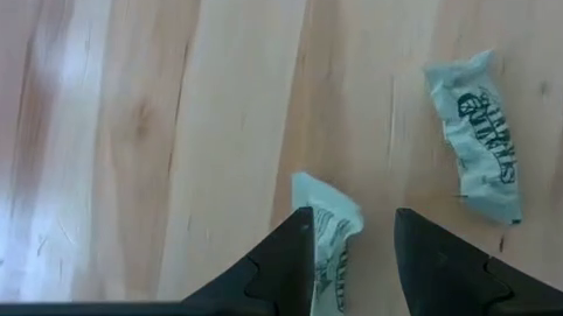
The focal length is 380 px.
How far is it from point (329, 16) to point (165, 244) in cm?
10.9

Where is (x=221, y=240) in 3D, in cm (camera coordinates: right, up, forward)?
(-2.3, -3.2, 14.9)

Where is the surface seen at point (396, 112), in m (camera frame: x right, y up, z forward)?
(0.039, 0.015, 0.125)

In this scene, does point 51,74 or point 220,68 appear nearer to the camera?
point 220,68

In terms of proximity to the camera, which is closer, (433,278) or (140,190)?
(433,278)

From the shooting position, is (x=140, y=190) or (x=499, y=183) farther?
(x=140, y=190)

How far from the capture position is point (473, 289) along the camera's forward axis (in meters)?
0.059

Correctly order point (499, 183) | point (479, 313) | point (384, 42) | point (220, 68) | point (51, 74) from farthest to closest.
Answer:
point (51, 74)
point (220, 68)
point (384, 42)
point (499, 183)
point (479, 313)

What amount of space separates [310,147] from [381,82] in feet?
0.111

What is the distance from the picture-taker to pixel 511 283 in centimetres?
6.0

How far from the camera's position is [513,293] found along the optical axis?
5.7 centimetres

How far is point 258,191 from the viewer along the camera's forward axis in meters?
0.143

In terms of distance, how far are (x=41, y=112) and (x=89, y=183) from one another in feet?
0.135

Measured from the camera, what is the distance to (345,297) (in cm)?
13.2

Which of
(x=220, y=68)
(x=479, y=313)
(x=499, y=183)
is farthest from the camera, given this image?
(x=220, y=68)

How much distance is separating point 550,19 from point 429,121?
0.157 ft

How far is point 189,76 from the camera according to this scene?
0.503 ft

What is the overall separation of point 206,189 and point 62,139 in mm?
75

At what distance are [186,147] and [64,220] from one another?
7.0cm

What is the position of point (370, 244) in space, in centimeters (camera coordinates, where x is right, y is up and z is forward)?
(3.1, -3.0, 12.9)

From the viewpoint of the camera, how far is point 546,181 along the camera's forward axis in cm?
10.9

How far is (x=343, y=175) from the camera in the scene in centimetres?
13.2

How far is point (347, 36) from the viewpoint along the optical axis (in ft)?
0.428
